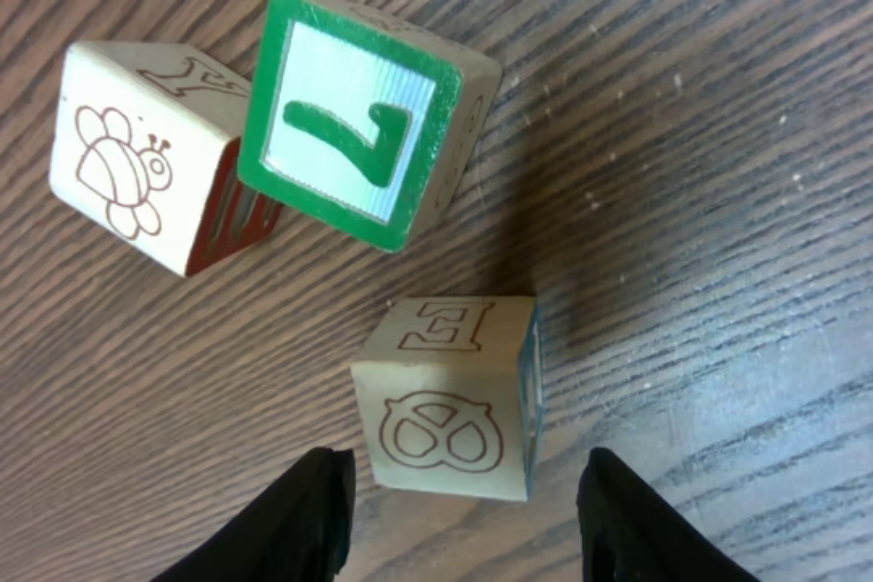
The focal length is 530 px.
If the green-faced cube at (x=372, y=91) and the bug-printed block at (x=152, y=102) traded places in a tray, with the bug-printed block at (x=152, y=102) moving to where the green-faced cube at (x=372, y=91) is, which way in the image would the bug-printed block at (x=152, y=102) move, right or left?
Right.
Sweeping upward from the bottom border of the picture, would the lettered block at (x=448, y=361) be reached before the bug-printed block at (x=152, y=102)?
Yes.
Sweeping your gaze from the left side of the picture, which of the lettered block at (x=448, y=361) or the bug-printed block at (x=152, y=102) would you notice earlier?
The bug-printed block.
